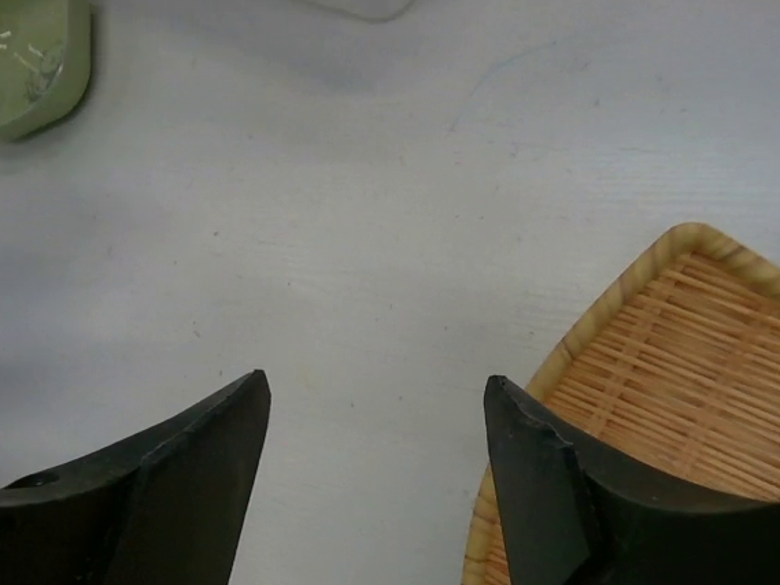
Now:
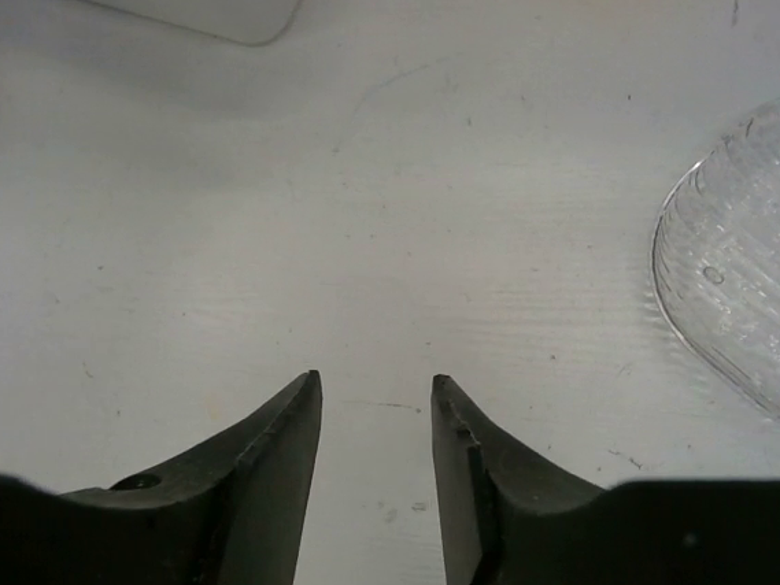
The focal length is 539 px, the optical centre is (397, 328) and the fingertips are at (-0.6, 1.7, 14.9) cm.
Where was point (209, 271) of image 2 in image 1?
[315, 244]
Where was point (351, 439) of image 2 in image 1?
[443, 423]
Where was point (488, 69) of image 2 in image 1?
[622, 47]
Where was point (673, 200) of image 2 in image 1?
out of view
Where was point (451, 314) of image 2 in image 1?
[558, 304]
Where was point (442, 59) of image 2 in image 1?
[570, 36]
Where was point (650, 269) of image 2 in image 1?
out of view
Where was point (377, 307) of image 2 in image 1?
[481, 291]
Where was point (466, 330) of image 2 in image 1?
[573, 323]
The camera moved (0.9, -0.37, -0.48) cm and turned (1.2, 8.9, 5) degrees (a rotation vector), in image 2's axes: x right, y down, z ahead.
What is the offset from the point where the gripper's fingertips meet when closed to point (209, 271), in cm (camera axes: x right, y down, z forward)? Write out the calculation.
In image 1: (315, 244)
Lens distortion: small, but there's too little parallax to triangulate reliably
Estimated depth ≈ 31.8 cm
Right of the camera = (x − centre x) × depth ÷ focal length = (209 − 397) × 31.8 ÷ 539 = -11.1 cm
Down from the camera = (y − centre y) × depth ÷ focal length = (271 − 328) × 31.8 ÷ 539 = -3.4 cm
Offset = (right, down, depth) − fingertips = (-11.1, -3.4, 31.8) − (-0.6, 1.7, 14.9) = (-10.5, -5.1, 16.9) cm
Between the fingers? no
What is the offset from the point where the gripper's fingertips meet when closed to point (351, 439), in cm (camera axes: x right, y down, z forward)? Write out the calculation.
In image 1: (443, 423)
Lens distortion: small
Corrected for the turn = (443, 423) rotated by (-1.2, -8.9, -5) degrees = (368, 434)
Disparity in x = 368 − 351 = 17 px
Pixels from centre = 368 − 397 = -29 px
Depth = (focal length × move right − pixels from centre × move ahead) ÷ disparity = (539 × 0.9 − (-29) × (-0.48)) ÷ 17 = (485.1 − 13.92) ÷ 17 = 471.18 ÷ 17 = 27.7 cm
Right of the camera = (x − centre x) × depth ÷ focal length = (351 − 397) × 27.7 ÷ 539 = -2.4 cm
Down from the camera = (y − centre y) × depth ÷ focal length = (439 − 328) × 27.7 ÷ 539 = 5.7 cm
Offset = (right, down, depth) − fingertips = (-2.4, 5.7, 27.7) − (-0.6, 1.7, 14.9) = (-1.8, 4.0, 12.8) cm
Between the fingers? no
